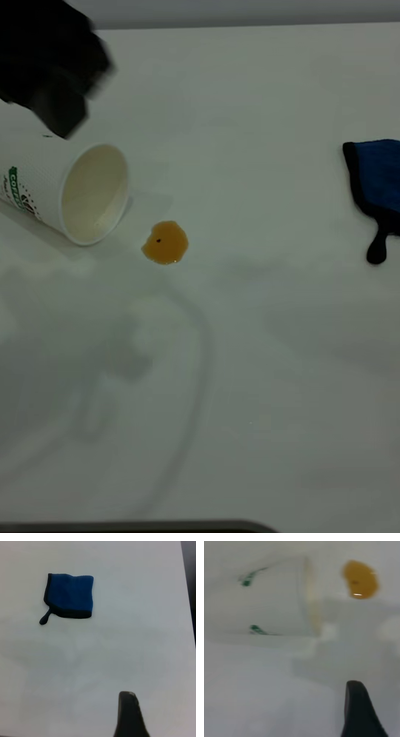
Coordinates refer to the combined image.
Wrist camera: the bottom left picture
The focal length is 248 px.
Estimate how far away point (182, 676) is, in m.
0.495
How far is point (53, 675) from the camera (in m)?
0.494
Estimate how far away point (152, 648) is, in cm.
52.4
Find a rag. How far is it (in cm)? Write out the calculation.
Pixel: (71, 595)
Edge pixels: (43, 599), (92, 600)
Span in pixels = √((92 − 43)² + (600 − 599)²) = 49 px
Real span ≈ 11.4 cm
Distance from the camera = focal length × real span / span in pixels = 248 × 11.4 / 49 = 57.7 cm
